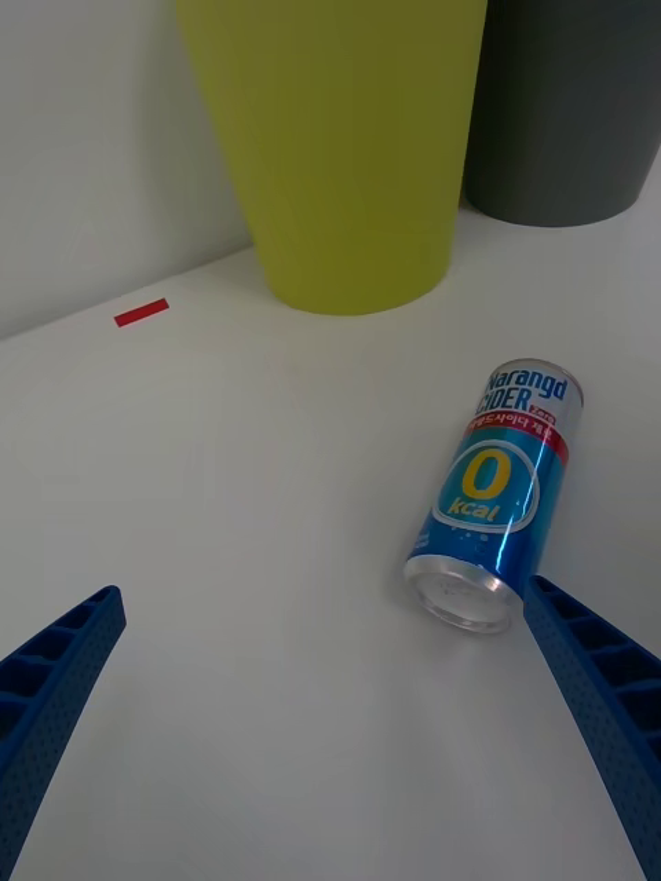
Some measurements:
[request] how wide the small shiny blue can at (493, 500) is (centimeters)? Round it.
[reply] 5
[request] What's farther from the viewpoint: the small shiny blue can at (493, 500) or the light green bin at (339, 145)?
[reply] light green bin
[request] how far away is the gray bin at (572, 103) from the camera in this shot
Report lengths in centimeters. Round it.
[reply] 40
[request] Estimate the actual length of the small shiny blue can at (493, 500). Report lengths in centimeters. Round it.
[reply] 14
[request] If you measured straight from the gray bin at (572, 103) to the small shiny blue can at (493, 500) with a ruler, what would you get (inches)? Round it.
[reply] 14
